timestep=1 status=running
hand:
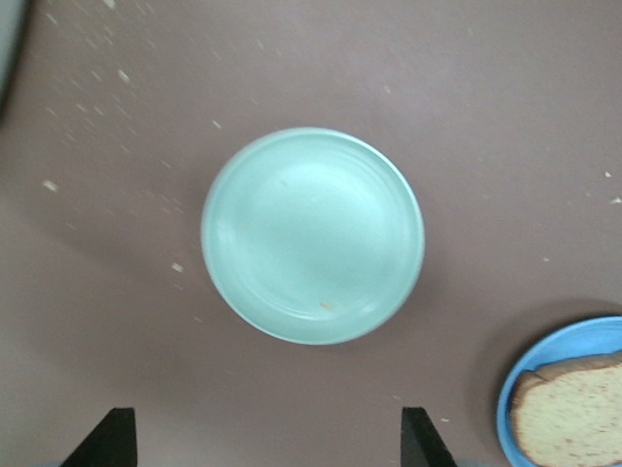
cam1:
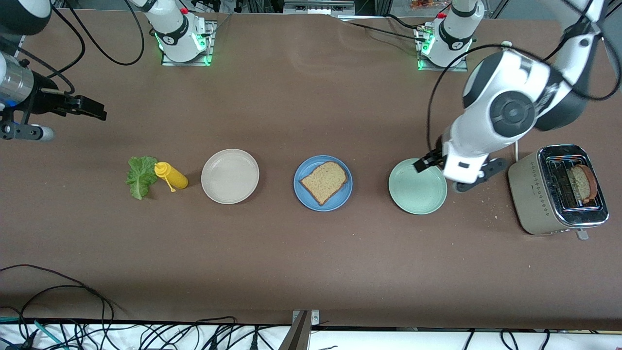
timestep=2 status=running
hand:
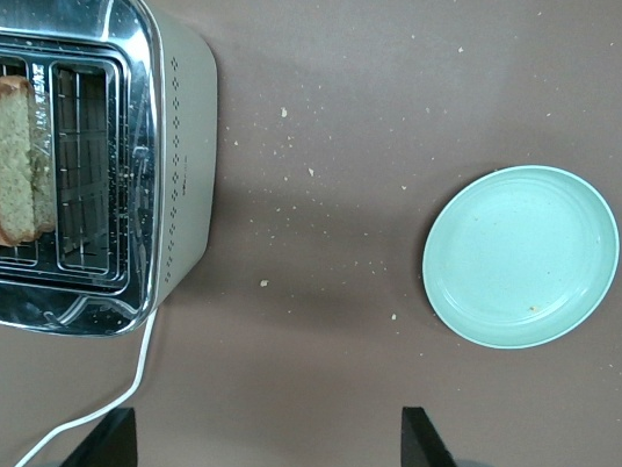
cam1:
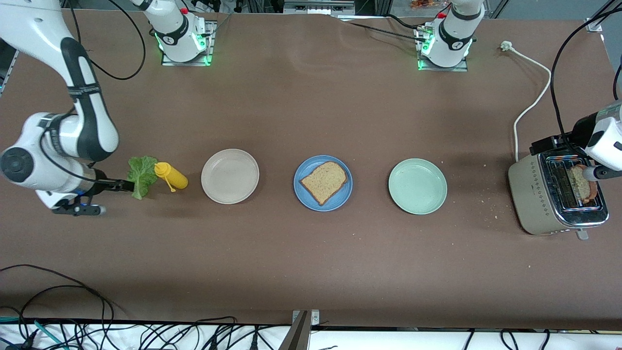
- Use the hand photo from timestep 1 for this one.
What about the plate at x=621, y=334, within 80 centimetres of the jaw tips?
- yes
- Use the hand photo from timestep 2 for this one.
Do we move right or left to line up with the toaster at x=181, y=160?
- Left, no doubt.
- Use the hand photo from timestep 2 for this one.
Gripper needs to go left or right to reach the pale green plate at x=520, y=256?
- Pretty sure it's right.
